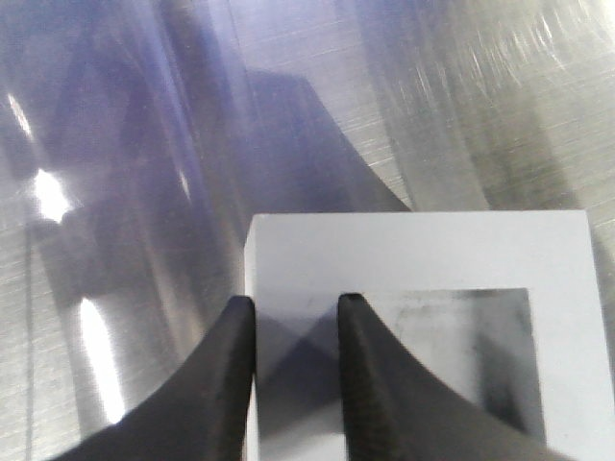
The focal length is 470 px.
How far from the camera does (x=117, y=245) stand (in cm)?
19.5

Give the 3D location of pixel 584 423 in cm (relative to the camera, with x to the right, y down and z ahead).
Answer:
(7.2, 5.3, 12.0)

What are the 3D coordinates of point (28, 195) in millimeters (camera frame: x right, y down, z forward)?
(-109, -6, 195)

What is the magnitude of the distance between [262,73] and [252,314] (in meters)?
0.136

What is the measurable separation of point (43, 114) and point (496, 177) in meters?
0.203

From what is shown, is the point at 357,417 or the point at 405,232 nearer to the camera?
the point at 357,417

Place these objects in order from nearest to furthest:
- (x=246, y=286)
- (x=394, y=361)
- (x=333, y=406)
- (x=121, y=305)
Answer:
(x=394, y=361) < (x=333, y=406) < (x=246, y=286) < (x=121, y=305)

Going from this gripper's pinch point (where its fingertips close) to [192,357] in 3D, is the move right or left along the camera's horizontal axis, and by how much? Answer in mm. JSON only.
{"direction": "left", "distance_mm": 20}

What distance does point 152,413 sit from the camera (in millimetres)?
70

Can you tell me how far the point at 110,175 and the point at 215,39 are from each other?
0.077 m

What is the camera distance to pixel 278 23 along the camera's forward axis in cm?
22.4

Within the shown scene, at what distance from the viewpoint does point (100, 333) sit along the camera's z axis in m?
0.189

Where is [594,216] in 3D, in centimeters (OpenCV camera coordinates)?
(14.3, 0.3, 23.1)

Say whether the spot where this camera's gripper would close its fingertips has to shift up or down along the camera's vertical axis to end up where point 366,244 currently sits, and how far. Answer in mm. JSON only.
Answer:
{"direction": "up", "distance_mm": 21}

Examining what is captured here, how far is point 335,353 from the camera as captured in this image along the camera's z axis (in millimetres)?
117

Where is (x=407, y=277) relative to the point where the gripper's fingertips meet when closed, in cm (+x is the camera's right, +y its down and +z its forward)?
(2.8, -1.3, 0.3)

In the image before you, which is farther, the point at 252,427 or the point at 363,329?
the point at 252,427

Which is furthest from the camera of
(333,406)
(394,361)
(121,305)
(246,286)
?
(121,305)

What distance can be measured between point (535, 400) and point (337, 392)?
51 millimetres

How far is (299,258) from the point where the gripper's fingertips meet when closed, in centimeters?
1.8

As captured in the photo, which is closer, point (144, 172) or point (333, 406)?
point (333, 406)

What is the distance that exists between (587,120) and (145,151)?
20.7cm

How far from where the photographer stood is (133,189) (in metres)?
0.200

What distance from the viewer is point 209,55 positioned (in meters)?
0.215

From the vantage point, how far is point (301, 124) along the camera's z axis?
21.6 cm

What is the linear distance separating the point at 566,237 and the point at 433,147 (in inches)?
4.03

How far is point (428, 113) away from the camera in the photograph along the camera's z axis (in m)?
0.226
